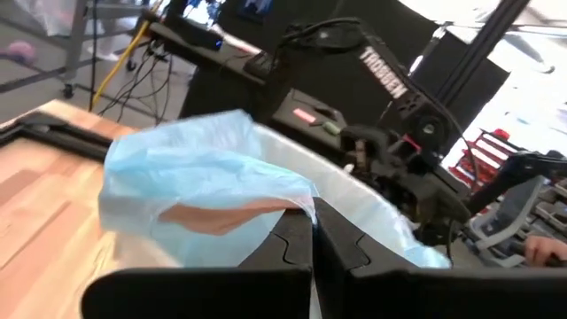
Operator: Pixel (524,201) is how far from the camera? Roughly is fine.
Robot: 2.39 m or so.
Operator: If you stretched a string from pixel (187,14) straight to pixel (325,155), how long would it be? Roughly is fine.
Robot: Just about 0.62 m.
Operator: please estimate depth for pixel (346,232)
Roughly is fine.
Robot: About 0.07 m from the camera.
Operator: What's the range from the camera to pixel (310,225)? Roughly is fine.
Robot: That's 0.08 m.
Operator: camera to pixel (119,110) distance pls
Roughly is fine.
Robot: It's about 2.22 m away.
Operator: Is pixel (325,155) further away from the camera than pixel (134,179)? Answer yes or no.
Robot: yes
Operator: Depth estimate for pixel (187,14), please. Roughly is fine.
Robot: It's 0.89 m away.
